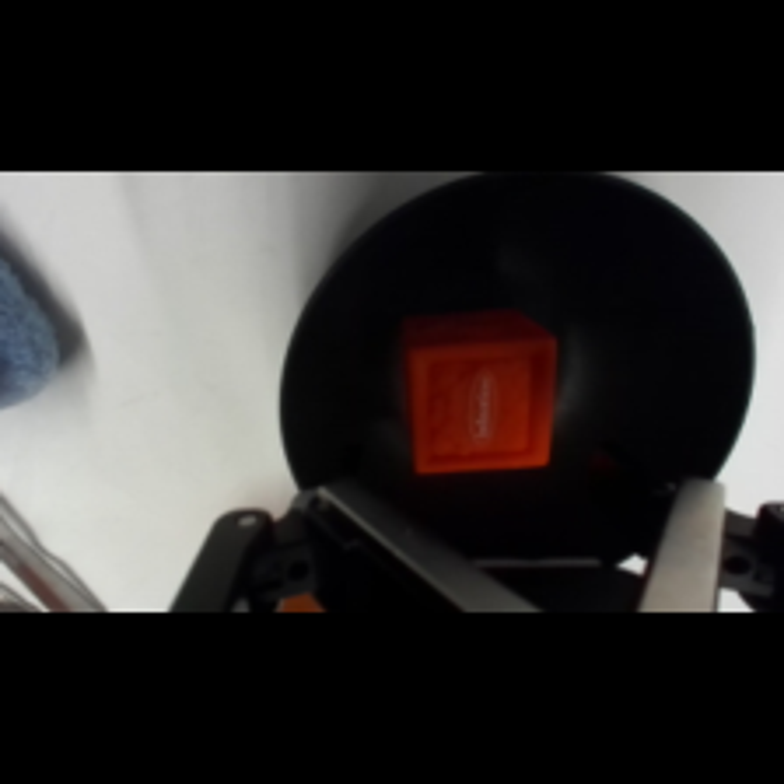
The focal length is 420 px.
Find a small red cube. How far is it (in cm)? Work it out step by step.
Pixel: (477, 393)
Endpoints: (406, 396), (556, 387)
Size in pixels = sqrt((556 - 406)**2 + (396 - 387)**2) = 150 px
Real size ~ 5.9 cm
Depth = focal length * real size / size in pixels = 420 * 5.9 / 150 = 16.5 cm
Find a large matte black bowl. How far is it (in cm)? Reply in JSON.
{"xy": [351, 316], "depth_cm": 17.4}
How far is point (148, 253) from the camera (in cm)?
18.6
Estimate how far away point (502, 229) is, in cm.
17.4
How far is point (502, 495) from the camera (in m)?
0.21
